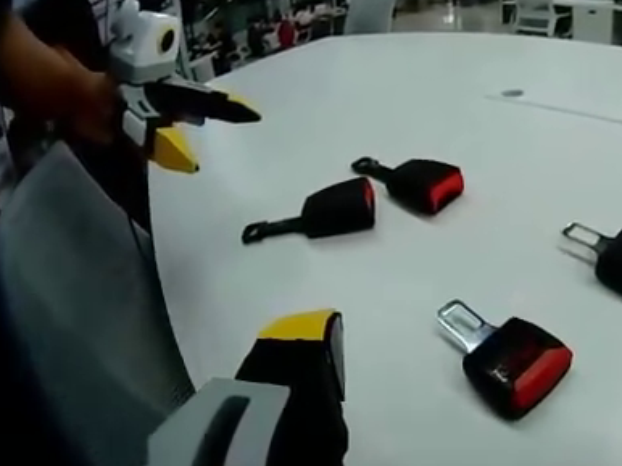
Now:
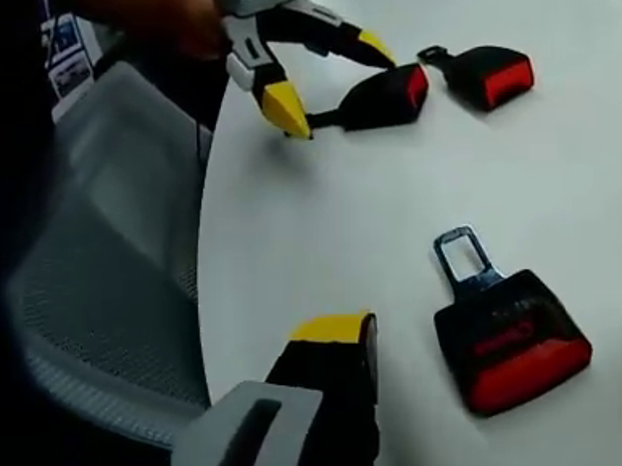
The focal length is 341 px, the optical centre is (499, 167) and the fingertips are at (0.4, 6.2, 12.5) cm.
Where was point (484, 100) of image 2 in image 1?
[429, 206]
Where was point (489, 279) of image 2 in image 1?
[487, 330]
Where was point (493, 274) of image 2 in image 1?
[489, 327]
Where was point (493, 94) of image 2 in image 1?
[437, 201]
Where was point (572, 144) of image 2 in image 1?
[506, 232]
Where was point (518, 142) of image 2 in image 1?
[462, 236]
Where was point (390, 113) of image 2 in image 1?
[351, 222]
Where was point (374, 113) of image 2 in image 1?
[335, 222]
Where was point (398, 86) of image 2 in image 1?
[355, 198]
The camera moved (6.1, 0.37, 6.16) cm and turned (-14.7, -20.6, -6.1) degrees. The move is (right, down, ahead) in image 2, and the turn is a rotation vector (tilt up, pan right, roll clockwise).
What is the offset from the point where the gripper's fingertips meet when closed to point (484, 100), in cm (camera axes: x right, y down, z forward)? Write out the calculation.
Match in image 1: (429, 206)
Lens distortion: small
Without the rotation = (429, 206) rotated by (14.7, 20.6, 6.1) degrees = (554, 116)
Parallax in x = 554 - 484 = 70 px
Pixels from centre = 554 - 499 = 55 px
Depth = (focal length × move right - pixels from centre × move ahead) / parallax = (341 × 6.1 - 55 × 6.16) / 70 = (2080.1 - 338.8) / 70 = 1741.3 / 70 = 24.9 cm
Right of the camera = (x - centre x) × depth / focal length = (484 - 499) × 24.9 / 341 = -1.1 cm
Down from the camera = (y - centre y) × depth / focal length = (100 - 167) × 24.9 / 341 = -4.9 cm
Offset = (right, down, depth) - fingertips = (-1.1, -4.9, 24.9) - (0.4, 6.2, 12.5) = (-1.5, -11.1, 12.4) cm
Between the fingers? no
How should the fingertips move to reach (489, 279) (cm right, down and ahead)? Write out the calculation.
Match in image 1: (487, 330)
Lens distortion: large, but it mostly cancels out here
Without the rotation = (487, 330) rotated by (14.7, 20.6, 6.1) degrees = (597, 241)
Parallax in x = 597 - 489 = 108 px
Pixels from centre = 597 - 499 = 98 px
Depth = (focal length × move right - pixels from centre × move ahead) / parallax = (341 × 6.1 - 98 × 6.16) / 108 = (2080.1 - 603.68) / 108 = 1476.42 / 108 = 13.7 cm
Right of the camera ≈ -0.4 cm
Down from the camera ≈ 4.7 cm
Offset = (right, down, depth) - fingertips = (-0.4, 4.7, 13.7) - (0.4, 6.2, 12.5) = (-0.8, -1.5, 1.2) cm
Between the fingers? maybe
